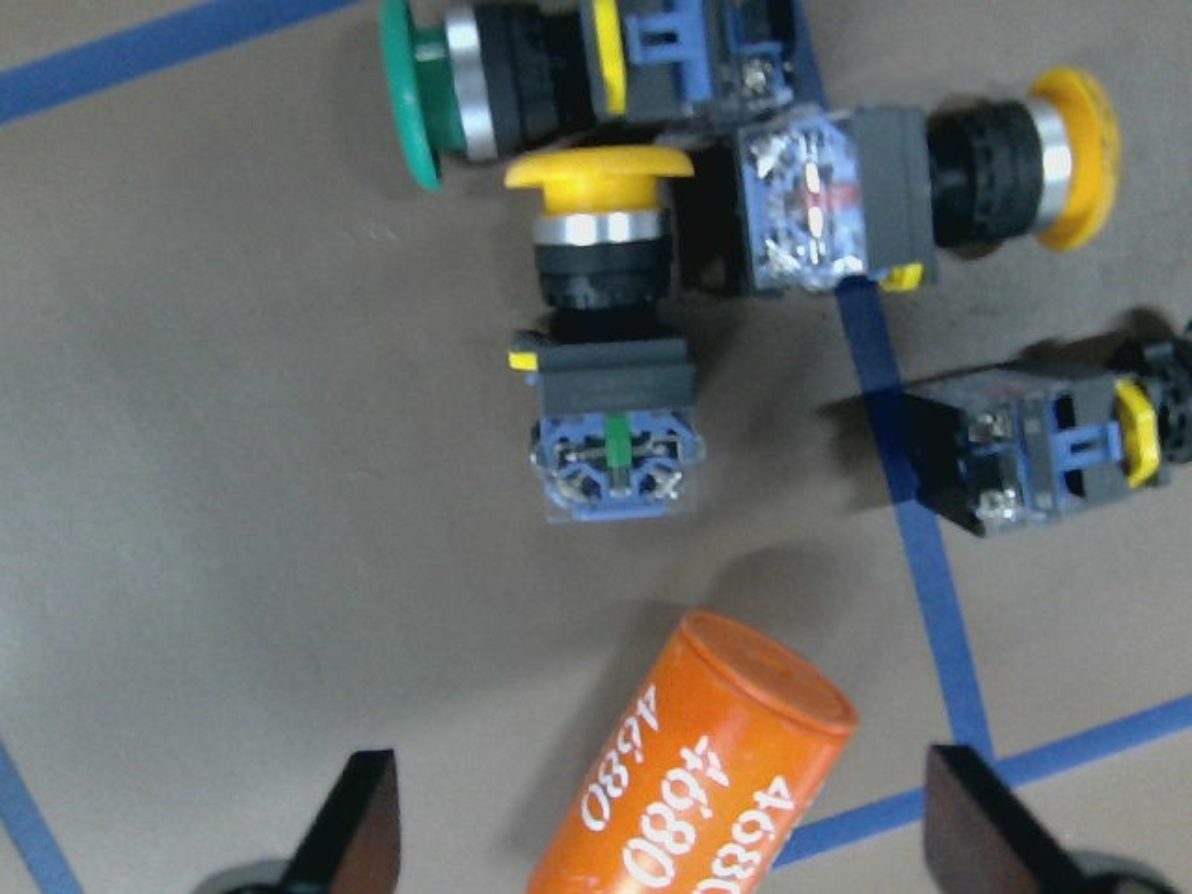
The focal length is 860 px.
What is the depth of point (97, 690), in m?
0.213
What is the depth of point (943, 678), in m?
0.230
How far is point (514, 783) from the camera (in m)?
0.227
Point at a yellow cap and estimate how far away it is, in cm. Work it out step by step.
Location: (609, 177)
Endpoints: (597, 147), (600, 210)
Span in pixels = sqrt((600 - 597)^2 + (210 - 147)^2) = 63 px
Actual span ≈ 1.2 cm
Depth = focal length * actual span / span in pixels = 860 * 1.2 / 63 = 16.4 cm
